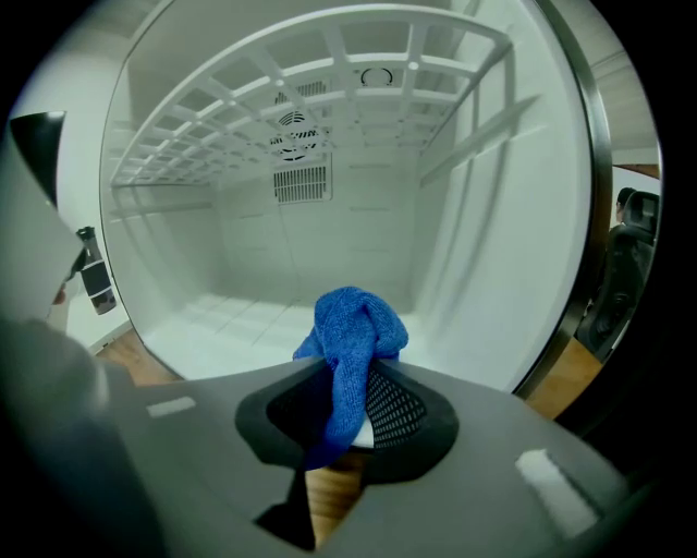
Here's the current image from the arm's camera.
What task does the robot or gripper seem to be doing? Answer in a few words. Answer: Wiping inside a fridge or freezer
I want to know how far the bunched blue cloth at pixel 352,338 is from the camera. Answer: 9.2 cm
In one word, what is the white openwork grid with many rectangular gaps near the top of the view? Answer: Shelf
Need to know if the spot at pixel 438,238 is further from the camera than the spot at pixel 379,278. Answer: no
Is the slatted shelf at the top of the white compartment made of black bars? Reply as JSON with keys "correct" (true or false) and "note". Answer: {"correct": false, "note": "The slatted shelf is white, not black."}
